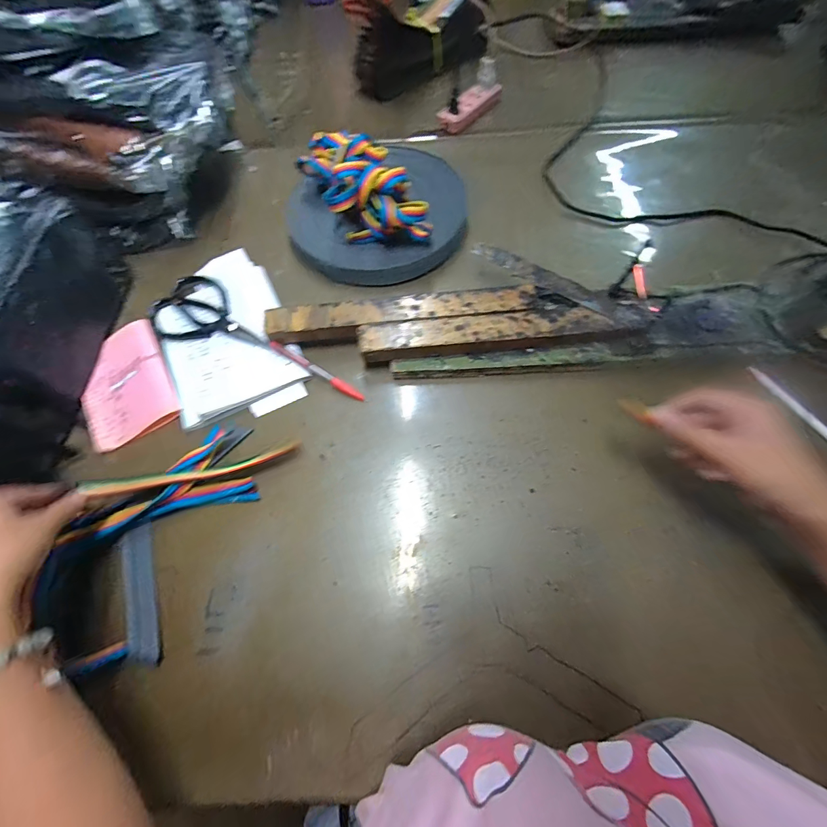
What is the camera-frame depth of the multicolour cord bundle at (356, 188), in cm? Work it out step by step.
Edge pixels: (339, 131), (416, 243)
Actual span across the line of sight ≈ 18.1 cm
Span in the image = √((416 - 339)² + (243 - 131)²) = 136 px
Focal length ≈ 370 px
Depth = focal length × actual span / span in the image = 370 × 18.1 / 136 = 49.2 cm
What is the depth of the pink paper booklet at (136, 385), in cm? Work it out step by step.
Edge pixels: (111, 335), (146, 435)
Actual span across the line of sight ≈ 12.8 cm
Span in the image = √((146 - 111)² + (435 - 335)²) = 106 px
Depth = focal length × actual span / span in the image = 370 × 12.8 / 106 = 44.7 cm
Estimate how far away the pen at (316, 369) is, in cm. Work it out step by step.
Edge pixels: (268, 342), (364, 400)
Actual span across the line of sight ≈ 13.4 cm
Span in the image = √((364 - 268)² + (400 - 342)²) = 112 px
Depth = focal length × actual span / span in the image = 370 × 13.4 / 112 = 44.3 cm
